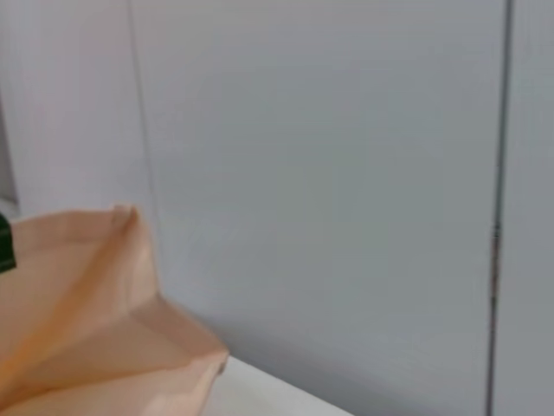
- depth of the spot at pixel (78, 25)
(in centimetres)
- 64.0 centimetres
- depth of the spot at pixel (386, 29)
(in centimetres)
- 35.9 centimetres
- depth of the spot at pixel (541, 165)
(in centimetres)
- 30.9 centimetres
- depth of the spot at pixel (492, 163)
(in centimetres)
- 33.0 centimetres
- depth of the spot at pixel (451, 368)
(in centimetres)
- 39.2 centimetres
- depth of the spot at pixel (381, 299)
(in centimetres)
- 42.2 centimetres
